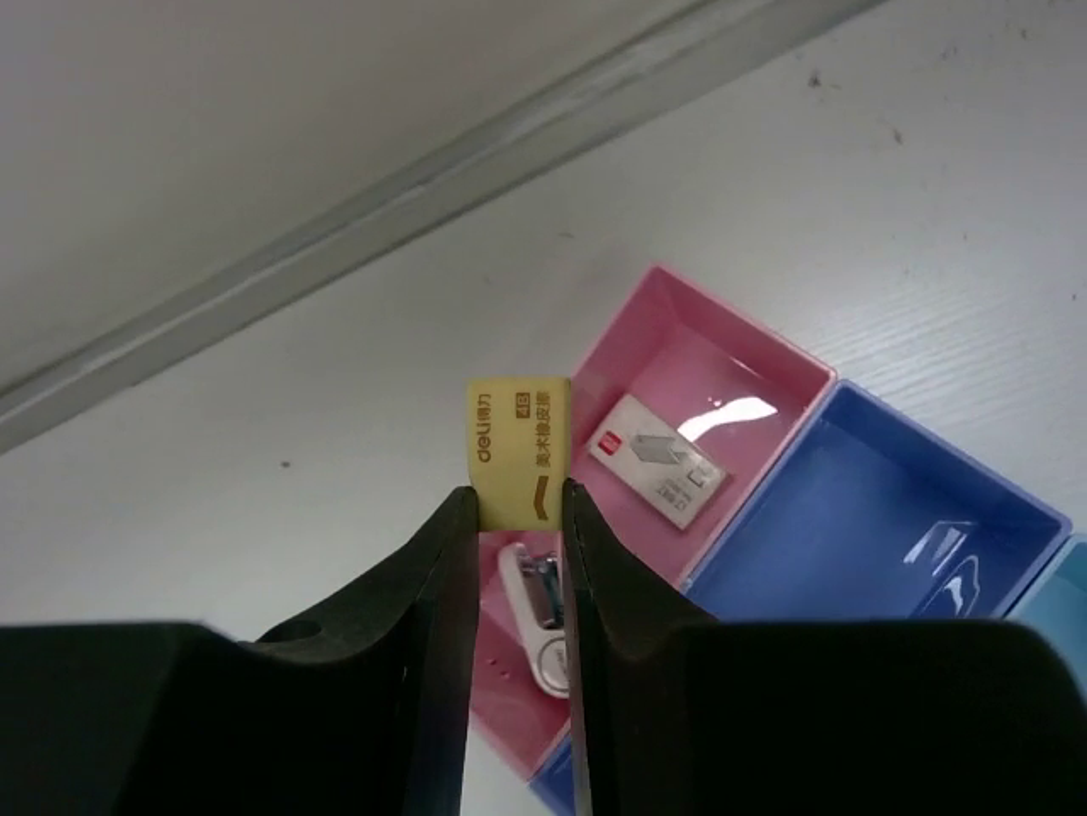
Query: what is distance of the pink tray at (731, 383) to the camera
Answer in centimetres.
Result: 28.1 centimetres
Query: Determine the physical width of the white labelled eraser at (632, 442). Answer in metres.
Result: 0.029 metres
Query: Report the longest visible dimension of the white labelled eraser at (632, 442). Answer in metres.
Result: 0.053 metres
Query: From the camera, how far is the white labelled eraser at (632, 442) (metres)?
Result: 0.277 metres
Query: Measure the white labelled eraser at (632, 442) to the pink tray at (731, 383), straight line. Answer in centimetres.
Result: 4.9 centimetres
